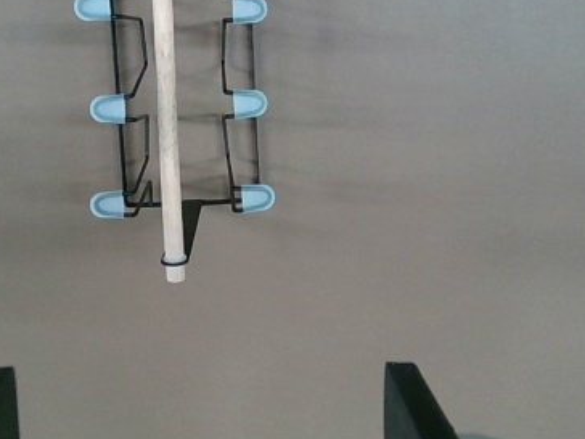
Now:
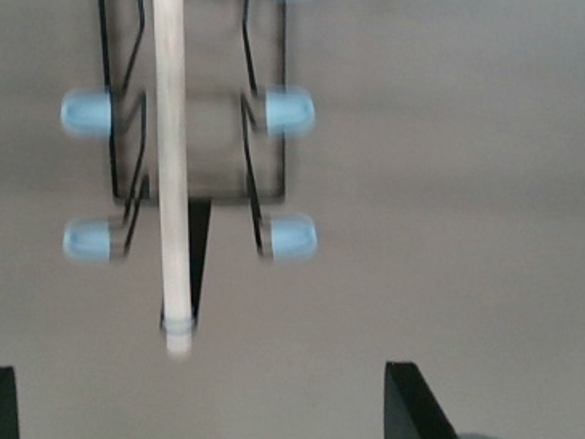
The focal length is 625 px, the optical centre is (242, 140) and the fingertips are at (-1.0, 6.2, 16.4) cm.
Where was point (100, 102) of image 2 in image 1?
[117, 99]
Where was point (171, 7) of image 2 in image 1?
[165, 28]
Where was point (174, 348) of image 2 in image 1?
[171, 278]
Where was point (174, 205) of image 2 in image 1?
[170, 165]
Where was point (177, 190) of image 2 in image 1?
[171, 150]
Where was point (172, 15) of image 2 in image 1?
[166, 33]
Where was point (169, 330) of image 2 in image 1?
[167, 262]
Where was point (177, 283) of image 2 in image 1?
[173, 226]
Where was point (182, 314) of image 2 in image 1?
[176, 249]
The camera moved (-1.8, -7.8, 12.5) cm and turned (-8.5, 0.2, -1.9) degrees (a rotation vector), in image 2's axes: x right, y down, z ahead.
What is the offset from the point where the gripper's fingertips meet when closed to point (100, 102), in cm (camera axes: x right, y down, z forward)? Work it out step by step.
Match in image 1: (117, 99)
Lens distortion: small
Without the rotation = (117, 99) rotated by (8.5, -0.2, 1.9) degrees = (115, 0)
Shift in y = 0 − 102 = -102 px
Pixels from centre = 0 − 140 = -140 px
Depth = (focal length × move down − pixels from centre × move ahead) ÷ shift = (625 × (-7.8) − (-140) × 12.5) ÷ (-102) = (-4875 − (-1750)) ÷ (-102) = -3125 ÷ (-102) = 30.6 cm
Right of the camera = (x − centre x) × depth ÷ focal length = (100 − 242) × 30.6 ÷ 625 = -7.0 cm
Down from the camera = (y − centre y) × depth ÷ focal length = (102 − 140) × 30.6 ÷ 625 = -1.9 cm
Offset = (right, down, depth) − fingertips = (-7.0, -1.9, 30.6) − (-1.0, 6.2, 16.4) = (-6.0, -8.1, 14.2) cm
Between the fingers? no
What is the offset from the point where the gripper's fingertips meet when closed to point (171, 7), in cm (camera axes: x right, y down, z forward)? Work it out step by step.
Match in image 1: (165, 28)
Lens distortion: small
Without the rotation = (165, 28) rotated by (8.5, -0.2, 1.9) degrees = (165, -74)
Shift in y = -74 − 7 = -81 px
Pixels from centre = -74 − 140 = -214 px
Depth = (focal length × move down − pixels from centre × move ahead) ÷ shift = (625 × (-7.8) − (-214) × 12.5) ÷ (-81) = (-4875 − (-2675)) ÷ (-81) = -2200 ÷ (-81) = 27.2 cm
Right of the camera = (x − centre x) × depth ÷ focal length = (171 − 242) × 27.2 ÷ 625 = -3.1 cm
Down from the camera = (y − centre y) × depth ÷ focal length = (7 − 140) × 27.2 ÷ 625 = -5.8 cm
Offset = (right, down, depth) − fingertips = (-3.1, -5.8, 27.2) − (-1.0, 6.2, 16.4) = (-2.1, -12.0, 10.8) cm
Between the fingers? no
